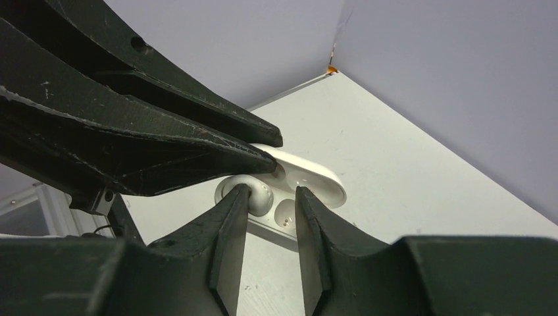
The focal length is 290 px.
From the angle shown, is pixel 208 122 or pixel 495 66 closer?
pixel 208 122

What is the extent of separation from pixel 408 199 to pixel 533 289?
64.0 cm

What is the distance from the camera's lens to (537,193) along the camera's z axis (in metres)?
0.609

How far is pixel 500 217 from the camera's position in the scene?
0.598 metres

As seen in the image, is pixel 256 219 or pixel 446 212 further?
pixel 446 212

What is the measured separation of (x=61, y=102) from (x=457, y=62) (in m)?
0.734

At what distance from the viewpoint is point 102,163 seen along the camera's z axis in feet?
0.419

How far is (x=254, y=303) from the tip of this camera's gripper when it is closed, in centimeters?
38.5

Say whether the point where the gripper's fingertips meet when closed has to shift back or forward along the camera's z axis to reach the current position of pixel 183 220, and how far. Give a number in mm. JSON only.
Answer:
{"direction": "forward", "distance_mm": 403}

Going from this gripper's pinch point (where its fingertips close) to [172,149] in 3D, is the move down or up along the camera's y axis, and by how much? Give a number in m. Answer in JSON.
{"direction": "up", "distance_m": 0.022}

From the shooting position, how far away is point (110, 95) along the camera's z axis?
0.354ft

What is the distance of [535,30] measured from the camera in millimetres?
498

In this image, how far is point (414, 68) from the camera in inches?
28.03

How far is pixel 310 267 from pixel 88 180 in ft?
0.379

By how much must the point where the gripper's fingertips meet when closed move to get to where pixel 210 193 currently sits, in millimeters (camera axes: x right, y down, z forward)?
(-136, 57, 445)

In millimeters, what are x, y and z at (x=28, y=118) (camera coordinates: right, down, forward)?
(-86, -14, 98)

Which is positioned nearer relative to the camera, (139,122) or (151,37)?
(139,122)

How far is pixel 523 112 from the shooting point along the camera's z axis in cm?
56.4

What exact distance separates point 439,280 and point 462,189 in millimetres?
731

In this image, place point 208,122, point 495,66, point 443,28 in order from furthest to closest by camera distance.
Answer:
point 443,28
point 495,66
point 208,122

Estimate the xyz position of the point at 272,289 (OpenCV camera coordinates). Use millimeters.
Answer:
(-7, 223, 480)

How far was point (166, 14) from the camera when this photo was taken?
20.45 inches

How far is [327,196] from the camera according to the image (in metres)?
0.145

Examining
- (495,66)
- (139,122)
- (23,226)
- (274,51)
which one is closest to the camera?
(139,122)

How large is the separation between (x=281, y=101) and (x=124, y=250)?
2.556 ft

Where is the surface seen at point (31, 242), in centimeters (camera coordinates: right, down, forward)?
(-2.9, 1.0, 3.3)

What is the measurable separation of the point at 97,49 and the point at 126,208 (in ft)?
1.715
